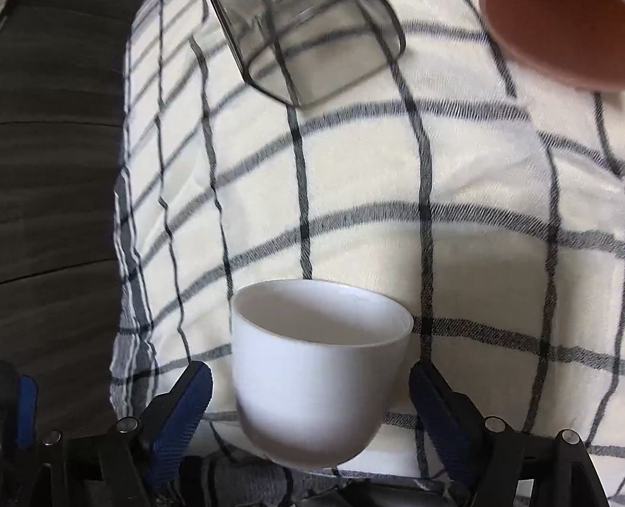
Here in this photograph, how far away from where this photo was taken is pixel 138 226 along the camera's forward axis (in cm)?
22.9

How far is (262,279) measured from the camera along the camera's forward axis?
0.544 ft

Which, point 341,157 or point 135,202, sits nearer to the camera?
point 341,157

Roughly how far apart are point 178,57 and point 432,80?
201mm

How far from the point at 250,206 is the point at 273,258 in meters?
0.033

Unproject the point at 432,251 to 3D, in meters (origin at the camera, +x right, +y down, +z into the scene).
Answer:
(0.052, -0.002, 0.121)

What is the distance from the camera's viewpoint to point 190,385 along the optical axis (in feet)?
0.292

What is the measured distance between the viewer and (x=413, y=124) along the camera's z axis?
119mm

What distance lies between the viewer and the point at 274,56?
0.148 meters

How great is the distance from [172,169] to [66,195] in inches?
25.43

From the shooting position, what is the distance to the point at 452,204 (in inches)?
4.52

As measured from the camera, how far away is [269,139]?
15.5 cm

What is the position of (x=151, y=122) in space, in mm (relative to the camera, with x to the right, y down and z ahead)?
(-137, -117, 209)

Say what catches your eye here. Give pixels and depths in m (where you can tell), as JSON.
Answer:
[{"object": "clear grey tumbler", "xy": [306, 39]}, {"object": "pink cup", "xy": [569, 25]}, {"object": "checked cloth", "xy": [474, 187], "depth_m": 0.109}, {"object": "white cup", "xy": [318, 373], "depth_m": 0.082}]

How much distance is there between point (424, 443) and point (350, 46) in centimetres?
21.4

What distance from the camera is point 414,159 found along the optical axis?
0.396 feet

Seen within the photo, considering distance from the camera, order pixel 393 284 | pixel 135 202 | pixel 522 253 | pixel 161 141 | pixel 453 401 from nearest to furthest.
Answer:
1. pixel 453 401
2. pixel 522 253
3. pixel 393 284
4. pixel 161 141
5. pixel 135 202

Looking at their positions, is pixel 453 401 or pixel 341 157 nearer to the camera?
pixel 453 401
